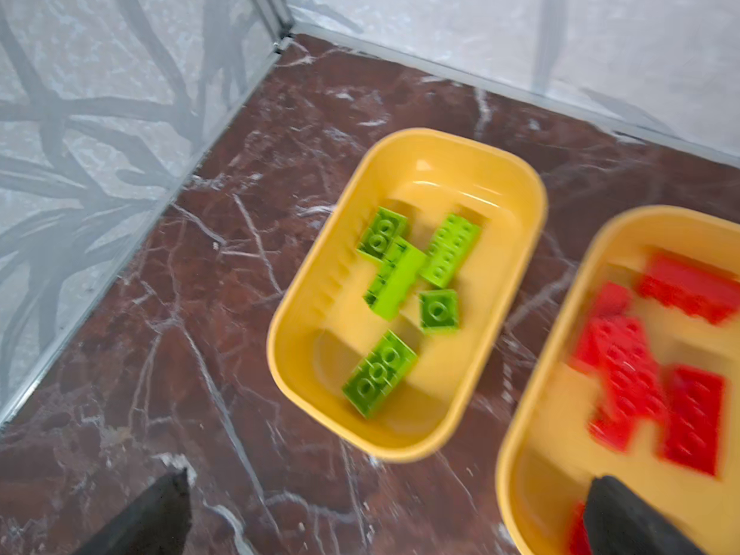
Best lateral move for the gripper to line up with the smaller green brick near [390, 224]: right.
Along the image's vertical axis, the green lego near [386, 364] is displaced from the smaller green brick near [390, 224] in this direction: down.
